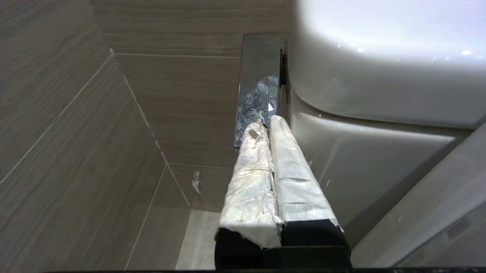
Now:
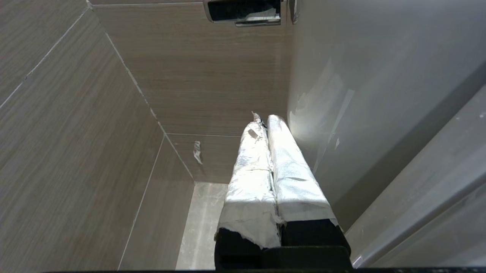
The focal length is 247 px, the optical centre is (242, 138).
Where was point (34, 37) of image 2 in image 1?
[66, 84]
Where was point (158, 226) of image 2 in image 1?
[154, 254]
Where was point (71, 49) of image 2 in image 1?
[93, 91]
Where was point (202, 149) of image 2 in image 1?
[200, 179]
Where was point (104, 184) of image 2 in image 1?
[109, 212]
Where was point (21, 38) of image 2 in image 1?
[57, 86]
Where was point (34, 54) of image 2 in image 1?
[65, 98]
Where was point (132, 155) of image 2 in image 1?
[135, 184]
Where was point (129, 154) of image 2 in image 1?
[133, 183]
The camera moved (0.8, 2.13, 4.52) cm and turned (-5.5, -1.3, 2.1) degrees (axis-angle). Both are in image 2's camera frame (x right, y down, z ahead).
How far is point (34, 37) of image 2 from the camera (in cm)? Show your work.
In image 1: (66, 84)
Lens distortion: small
With the camera's turn undone = (66, 84) rotated by (5.5, 1.3, -2.1) degrees = (68, 66)
Disparity in x = 68 - 34 = 34 px
Pixels from centre = 68 - 242 = -174 px
Depth = (focal length · move right - pixels from centre · move ahead) / disparity = (247 · 0.8 - (-174) · 4.52) / 34 = (197.6 - (-786.48)) / 34 = 984.08 / 34 = 28.9 cm
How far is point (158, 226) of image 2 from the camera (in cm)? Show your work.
In image 1: (154, 254)
Lens distortion: small
With the camera's turn undone = (154, 254) rotated by (5.5, 1.3, -2.1) degrees = (167, 228)
Disparity in x = 167 - 158 = 9 px, too small to triangulate
Depth by eye ≈ 61.7 cm
